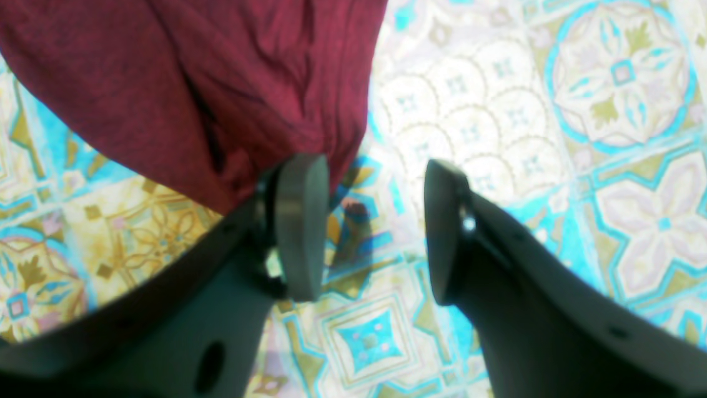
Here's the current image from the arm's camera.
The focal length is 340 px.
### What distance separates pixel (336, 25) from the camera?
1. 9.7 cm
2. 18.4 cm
2

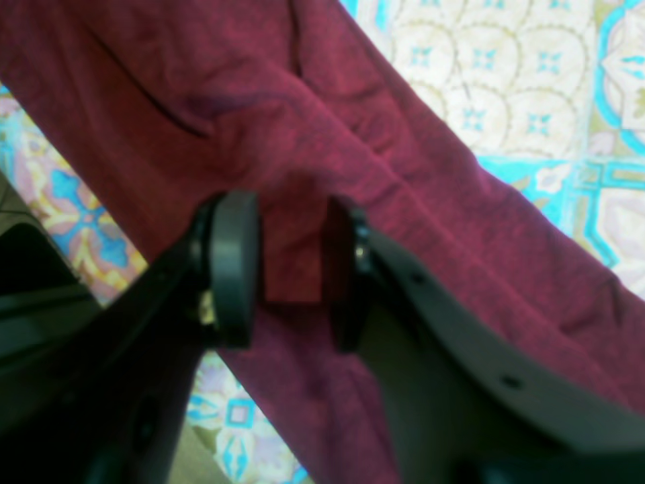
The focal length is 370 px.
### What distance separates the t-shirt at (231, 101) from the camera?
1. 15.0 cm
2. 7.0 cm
1

